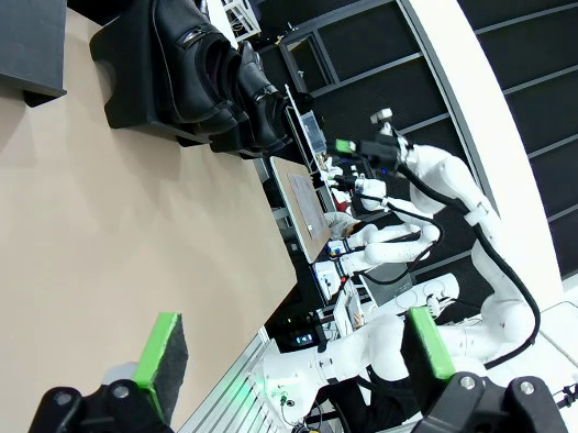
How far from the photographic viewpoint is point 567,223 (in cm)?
390.0

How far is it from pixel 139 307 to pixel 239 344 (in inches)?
10.28

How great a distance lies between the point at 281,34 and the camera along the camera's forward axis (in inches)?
204.38

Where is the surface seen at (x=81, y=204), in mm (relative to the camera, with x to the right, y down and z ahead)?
(-233, -12, 407)

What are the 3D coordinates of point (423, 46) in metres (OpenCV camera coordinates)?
(1.673, -2.112, 4.457)

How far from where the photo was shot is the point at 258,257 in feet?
3.068

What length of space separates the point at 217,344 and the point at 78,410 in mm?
526

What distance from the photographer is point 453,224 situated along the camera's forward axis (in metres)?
4.526

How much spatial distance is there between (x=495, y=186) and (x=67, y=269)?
455.9 centimetres

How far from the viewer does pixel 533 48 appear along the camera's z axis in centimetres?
390.7

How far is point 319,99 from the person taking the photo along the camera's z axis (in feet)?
16.751

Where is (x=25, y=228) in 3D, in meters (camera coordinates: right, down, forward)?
(-0.244, 0.012, 0.314)

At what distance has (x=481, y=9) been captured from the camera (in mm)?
4066

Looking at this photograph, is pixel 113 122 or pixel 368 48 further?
pixel 368 48

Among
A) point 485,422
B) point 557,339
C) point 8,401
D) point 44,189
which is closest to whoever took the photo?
point 485,422

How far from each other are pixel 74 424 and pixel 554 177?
4.991 meters

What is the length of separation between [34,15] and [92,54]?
0.245m

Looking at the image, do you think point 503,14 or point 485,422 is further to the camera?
point 503,14

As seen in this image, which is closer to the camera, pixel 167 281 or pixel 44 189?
pixel 44 189

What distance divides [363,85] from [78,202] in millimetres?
4961

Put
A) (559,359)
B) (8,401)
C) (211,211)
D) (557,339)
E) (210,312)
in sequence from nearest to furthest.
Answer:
(8,401), (210,312), (211,211), (559,359), (557,339)

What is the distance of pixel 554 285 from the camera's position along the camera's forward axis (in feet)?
12.875

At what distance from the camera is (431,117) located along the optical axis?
465.0 centimetres
